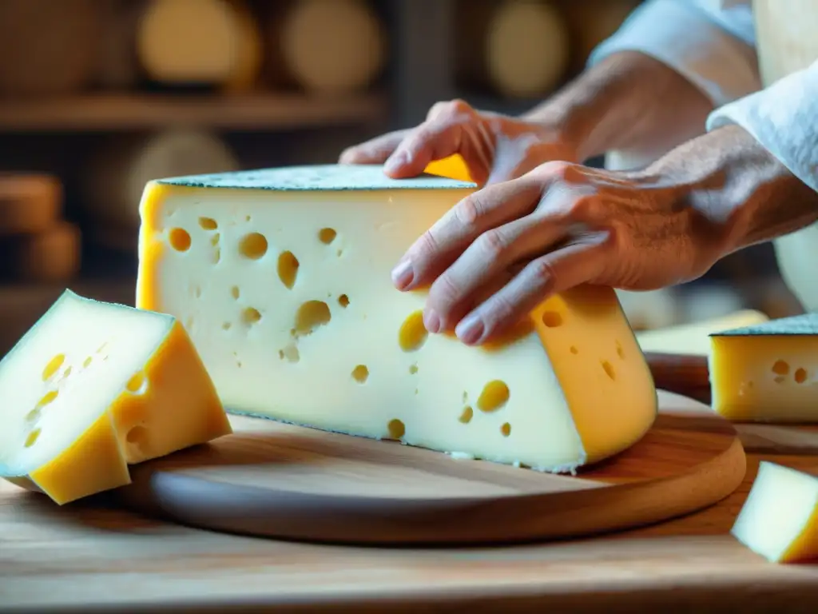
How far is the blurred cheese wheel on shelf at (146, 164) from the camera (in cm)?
233.2
